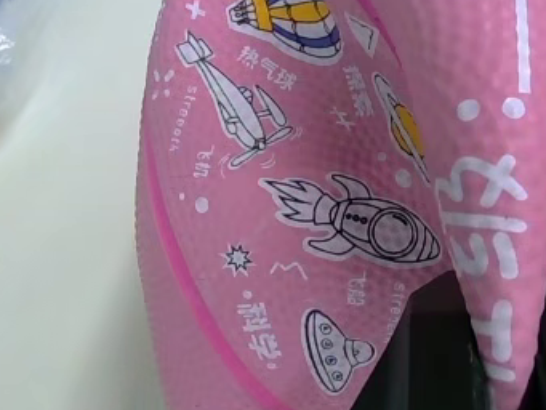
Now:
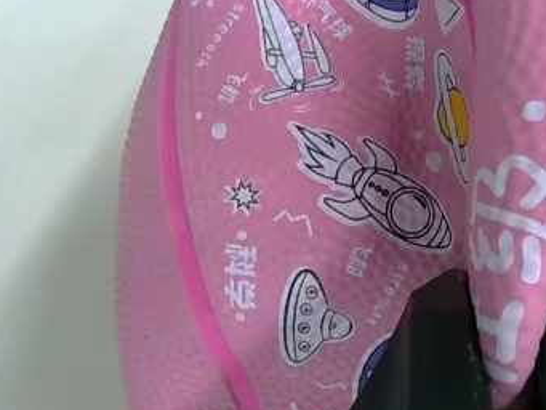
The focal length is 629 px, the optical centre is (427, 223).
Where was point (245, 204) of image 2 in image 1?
[242, 265]
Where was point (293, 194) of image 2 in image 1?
[280, 245]
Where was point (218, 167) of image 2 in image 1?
[210, 238]
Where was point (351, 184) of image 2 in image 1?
[330, 222]
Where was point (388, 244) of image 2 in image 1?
[378, 269]
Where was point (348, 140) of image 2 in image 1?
[317, 180]
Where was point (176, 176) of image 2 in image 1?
[176, 250]
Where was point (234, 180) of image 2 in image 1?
[226, 246]
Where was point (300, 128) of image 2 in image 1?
[270, 183]
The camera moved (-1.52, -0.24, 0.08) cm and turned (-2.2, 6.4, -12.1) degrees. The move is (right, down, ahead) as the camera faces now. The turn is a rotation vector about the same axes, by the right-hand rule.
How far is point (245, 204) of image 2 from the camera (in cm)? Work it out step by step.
Match in image 1: (242, 265)
Lens distortion: small
With the camera's turn undone = (242, 265) rotated by (2.2, -6.4, 12.1) degrees = (161, 193)
Shift in x = 161 - 245 = -84 px
Pixels from centre = 161 - 427 = -266 px
Depth = (focal length · move right - pixels from centre · move ahead) / shift = (629 · (-1.52) - (-266) · 0.08) / (-84) = (-956.08 - (-21.28)) / (-84) = -934.8 / (-84) = 11.1 cm
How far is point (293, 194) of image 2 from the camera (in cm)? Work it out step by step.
Match in image 1: (280, 245)
Lens distortion: small
With the camera's turn undone = (280, 245) rotated by (2.2, -6.4, 12.1) degrees = (205, 181)
Shift in x = 205 - 293 = -88 px
Pixels from centre = 205 - 427 = -222 px
Depth = (focal length · move right - pixels from centre · move ahead) / shift = (629 · (-1.52) - (-222) · 0.08) / (-88) = (-956.08 - (-17.76)) / (-88) = -938.32 / (-88) = 10.7 cm
